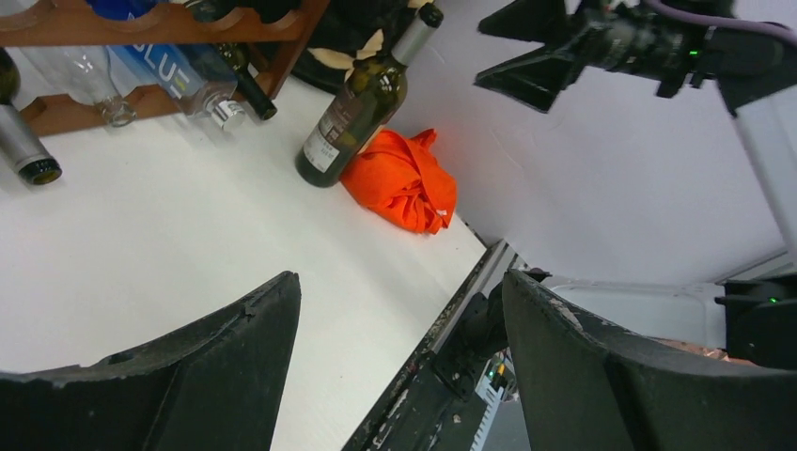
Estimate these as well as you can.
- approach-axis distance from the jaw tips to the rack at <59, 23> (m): 0.258
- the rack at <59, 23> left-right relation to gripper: left
